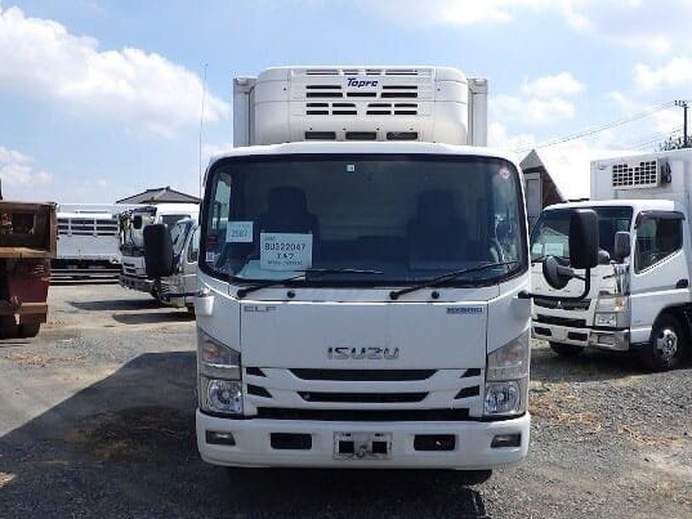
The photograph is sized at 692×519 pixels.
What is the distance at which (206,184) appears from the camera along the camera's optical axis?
16.7ft

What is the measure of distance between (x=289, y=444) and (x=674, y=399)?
18.4 feet

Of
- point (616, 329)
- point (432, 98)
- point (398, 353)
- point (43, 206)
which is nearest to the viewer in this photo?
point (398, 353)

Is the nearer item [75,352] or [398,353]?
[398,353]

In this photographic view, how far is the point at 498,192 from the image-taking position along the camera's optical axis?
496cm

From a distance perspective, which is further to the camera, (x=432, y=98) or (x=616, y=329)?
(x=616, y=329)

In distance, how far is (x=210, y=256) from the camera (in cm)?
493

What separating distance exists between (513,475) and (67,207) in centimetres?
2466

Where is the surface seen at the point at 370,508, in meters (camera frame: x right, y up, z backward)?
(0.16, -1.63, -5.04)

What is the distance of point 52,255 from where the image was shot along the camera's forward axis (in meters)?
11.7

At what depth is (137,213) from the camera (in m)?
19.8

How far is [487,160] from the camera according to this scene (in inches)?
197

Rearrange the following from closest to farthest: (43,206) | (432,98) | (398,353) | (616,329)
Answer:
(398,353) → (432,98) → (616,329) → (43,206)

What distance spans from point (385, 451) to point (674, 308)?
7312mm

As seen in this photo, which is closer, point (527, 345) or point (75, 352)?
point (527, 345)

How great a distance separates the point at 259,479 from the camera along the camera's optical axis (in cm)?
552

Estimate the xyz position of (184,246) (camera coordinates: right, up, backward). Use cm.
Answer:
(-318, 26, -1511)

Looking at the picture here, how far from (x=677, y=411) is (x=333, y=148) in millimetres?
5157

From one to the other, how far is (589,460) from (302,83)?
3803 mm

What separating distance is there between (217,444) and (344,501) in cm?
105

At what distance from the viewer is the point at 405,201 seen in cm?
492

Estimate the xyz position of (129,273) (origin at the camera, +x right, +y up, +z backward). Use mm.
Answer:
(-5258, -342, -18594)

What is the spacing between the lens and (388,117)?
18.9ft
